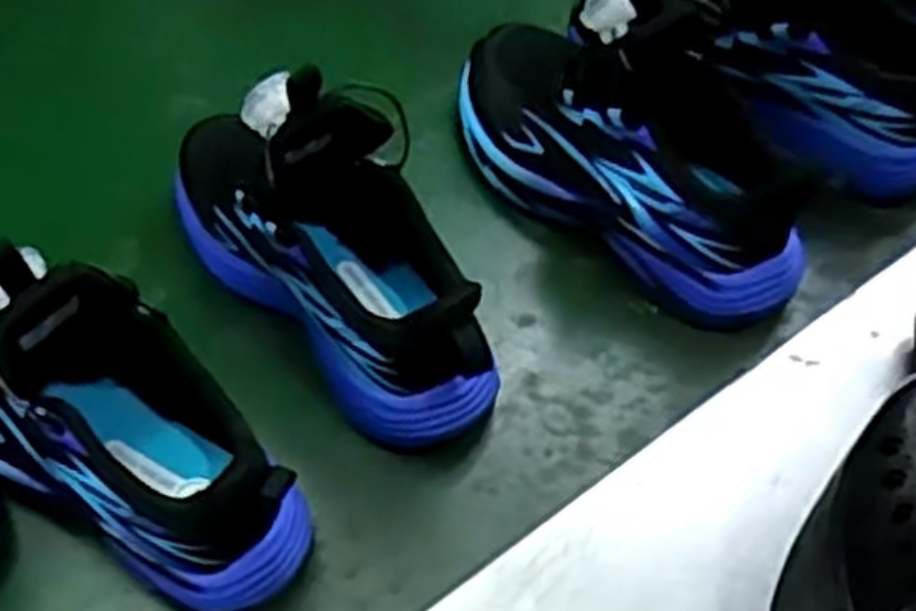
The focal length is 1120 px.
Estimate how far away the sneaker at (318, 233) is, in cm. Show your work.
Edges: (264, 77), (424, 448)
Physical span parallel to the image plane ≈ 17.8 cm
Apparent span = sqrt((424 - 264)^2 + (448 - 77)^2) = 404 px
Distance from the camera = focal length * physical span / apparent span = 1120 * 17.8 / 404 = 49.3 cm
